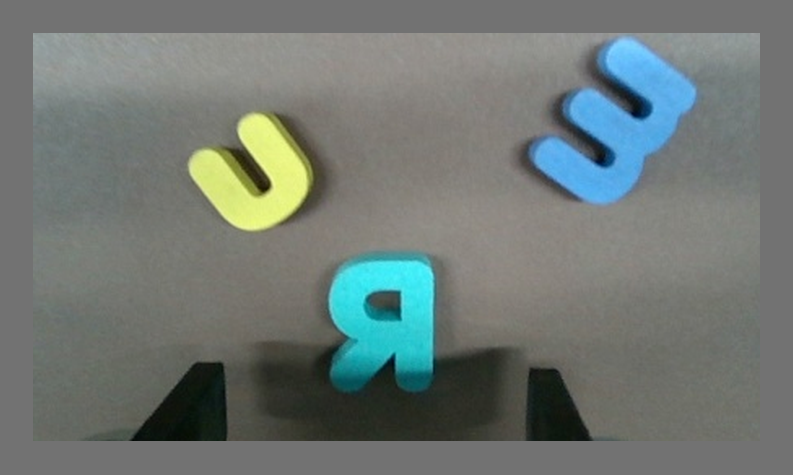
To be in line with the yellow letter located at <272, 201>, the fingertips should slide 2 cm left.
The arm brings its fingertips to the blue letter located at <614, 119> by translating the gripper 6 cm right, 8 cm up and 1 cm back.
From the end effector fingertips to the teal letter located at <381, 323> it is 3 cm.
